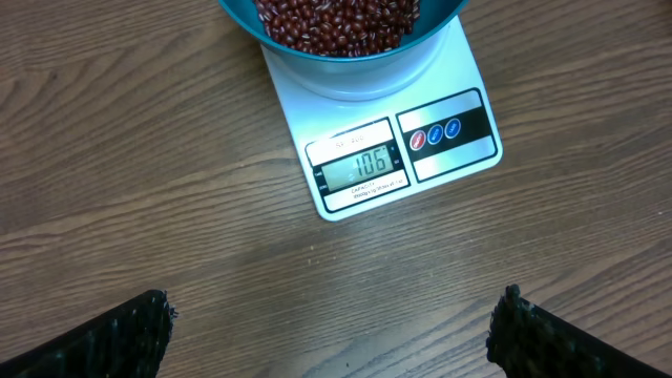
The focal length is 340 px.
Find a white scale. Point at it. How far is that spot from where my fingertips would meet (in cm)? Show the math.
Where the fingertips would meet: pixel (333, 311), depth ≈ 9.5 cm
White scale: pixel (385, 146), depth ≈ 26.0 cm
Ahead = object depth − fingertip depth = 26.0 − 9.5 = 16.5 cm
Right of the fingertips ≈ 3.8 cm
Down from the fingertips ≈ -6.7 cm
Straight-line distance = √(ahead² + right² + down²) = √(16.5² + 3.8² + (-6.7)²) = 18.2 cm
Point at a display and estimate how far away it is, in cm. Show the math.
Location: (368, 164)
Edge pixels: (326, 179), (388, 157)
Size in the image = √((388 − 326)² + (179 − 157)²) = 66 px
Actual size ≈ 5.0 cm
Distance = focal length × actual size ÷ size in the image = 340 × 5.0 ÷ 66 = 25.8 cm
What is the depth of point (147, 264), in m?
0.273
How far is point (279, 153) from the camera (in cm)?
27.9
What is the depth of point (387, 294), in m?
0.273
